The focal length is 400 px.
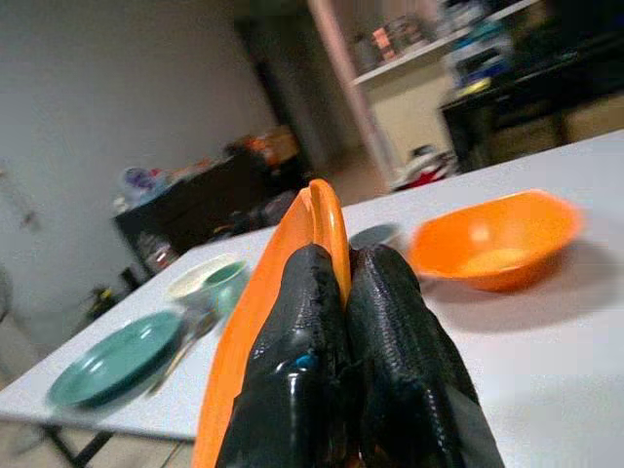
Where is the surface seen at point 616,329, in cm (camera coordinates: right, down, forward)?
(26.7, 8.6, 34.1)

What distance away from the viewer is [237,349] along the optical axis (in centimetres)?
24.0

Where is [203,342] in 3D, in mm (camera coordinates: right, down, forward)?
(-179, 188, 658)

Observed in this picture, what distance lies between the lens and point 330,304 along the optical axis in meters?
0.07

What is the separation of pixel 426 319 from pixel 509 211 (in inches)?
21.01

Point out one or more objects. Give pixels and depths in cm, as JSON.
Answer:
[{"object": "orange bowl", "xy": [491, 240], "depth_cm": 54.1}]

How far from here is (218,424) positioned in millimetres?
219

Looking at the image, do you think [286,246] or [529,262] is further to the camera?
[529,262]

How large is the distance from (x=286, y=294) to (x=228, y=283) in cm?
59.2

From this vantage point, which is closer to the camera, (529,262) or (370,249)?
(370,249)

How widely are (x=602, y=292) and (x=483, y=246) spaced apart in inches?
6.59

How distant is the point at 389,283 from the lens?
7.5cm

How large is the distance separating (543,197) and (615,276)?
136mm

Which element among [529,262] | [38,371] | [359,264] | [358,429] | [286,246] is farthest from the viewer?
[38,371]

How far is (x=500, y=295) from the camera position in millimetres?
437

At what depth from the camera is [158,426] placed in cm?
50.1

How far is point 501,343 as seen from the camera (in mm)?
376

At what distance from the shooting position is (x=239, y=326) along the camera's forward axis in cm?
24.7
